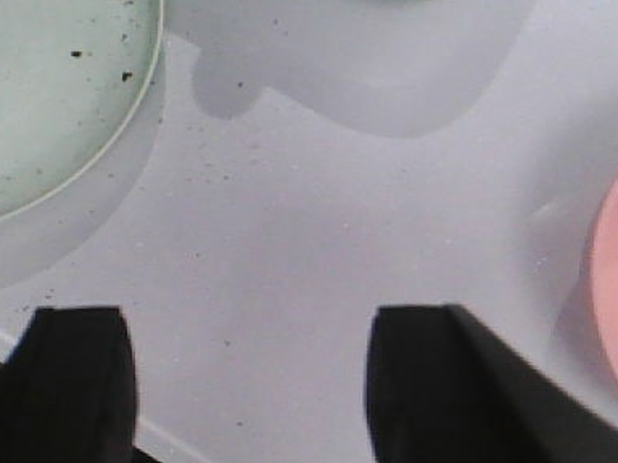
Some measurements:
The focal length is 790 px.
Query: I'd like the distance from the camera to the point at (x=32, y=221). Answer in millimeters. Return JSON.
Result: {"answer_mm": 314}
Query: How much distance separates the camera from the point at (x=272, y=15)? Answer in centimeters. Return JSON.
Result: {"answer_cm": 33.5}
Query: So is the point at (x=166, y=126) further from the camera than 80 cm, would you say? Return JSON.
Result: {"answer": false}
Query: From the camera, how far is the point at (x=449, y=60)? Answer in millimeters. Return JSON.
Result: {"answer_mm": 337}
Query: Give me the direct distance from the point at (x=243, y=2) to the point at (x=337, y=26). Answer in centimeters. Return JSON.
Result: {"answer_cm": 4.2}
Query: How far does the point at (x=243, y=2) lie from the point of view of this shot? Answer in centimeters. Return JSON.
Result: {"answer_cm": 33.5}
